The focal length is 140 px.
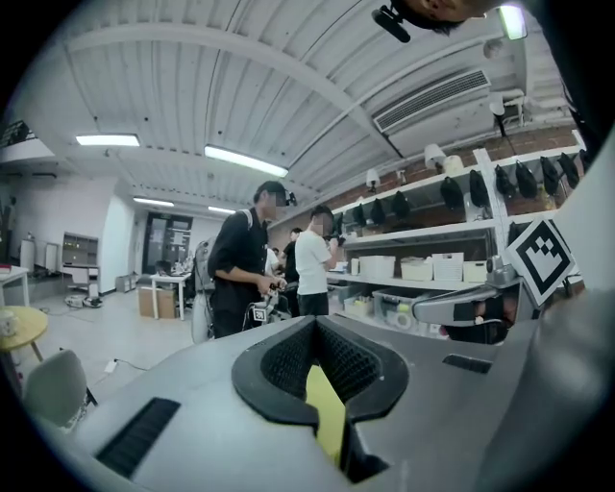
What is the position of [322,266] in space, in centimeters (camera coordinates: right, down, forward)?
(9.7, 19.6, 131.9)

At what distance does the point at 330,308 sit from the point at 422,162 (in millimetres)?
2261

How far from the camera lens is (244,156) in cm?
164.2

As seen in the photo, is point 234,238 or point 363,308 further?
point 363,308

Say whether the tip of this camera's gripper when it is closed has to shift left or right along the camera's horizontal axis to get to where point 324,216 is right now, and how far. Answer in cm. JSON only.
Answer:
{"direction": "right", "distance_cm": 10.9}

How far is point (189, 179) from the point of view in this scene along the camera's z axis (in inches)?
100.39

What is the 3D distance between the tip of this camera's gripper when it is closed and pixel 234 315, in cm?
80.6

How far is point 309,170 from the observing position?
256.1 cm

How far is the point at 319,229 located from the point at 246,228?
2.485 feet

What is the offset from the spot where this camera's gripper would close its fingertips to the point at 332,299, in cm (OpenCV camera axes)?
(25.1, 61.0, 160.3)

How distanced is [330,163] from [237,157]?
4.919ft

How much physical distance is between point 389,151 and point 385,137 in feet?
0.848

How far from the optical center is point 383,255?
1900mm

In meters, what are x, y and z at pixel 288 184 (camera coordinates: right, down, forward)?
(-0.501, -1.315, 3.009)

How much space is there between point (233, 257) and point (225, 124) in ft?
6.371

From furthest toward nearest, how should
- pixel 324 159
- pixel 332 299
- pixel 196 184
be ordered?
pixel 196 184 → pixel 324 159 → pixel 332 299

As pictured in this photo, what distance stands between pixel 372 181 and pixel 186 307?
3.901 m

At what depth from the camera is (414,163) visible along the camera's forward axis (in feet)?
5.208

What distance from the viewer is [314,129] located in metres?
1.618

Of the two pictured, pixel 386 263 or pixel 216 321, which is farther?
pixel 386 263

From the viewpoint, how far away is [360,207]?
4.892ft

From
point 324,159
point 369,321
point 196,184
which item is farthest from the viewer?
point 196,184

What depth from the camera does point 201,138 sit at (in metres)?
1.563

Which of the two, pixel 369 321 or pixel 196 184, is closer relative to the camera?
pixel 369 321

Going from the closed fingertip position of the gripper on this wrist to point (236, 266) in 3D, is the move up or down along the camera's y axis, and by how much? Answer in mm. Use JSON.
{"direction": "down", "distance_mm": 62}

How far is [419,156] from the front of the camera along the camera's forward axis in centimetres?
139.7

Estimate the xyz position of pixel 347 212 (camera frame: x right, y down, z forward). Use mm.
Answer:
(442, -405, 1760)
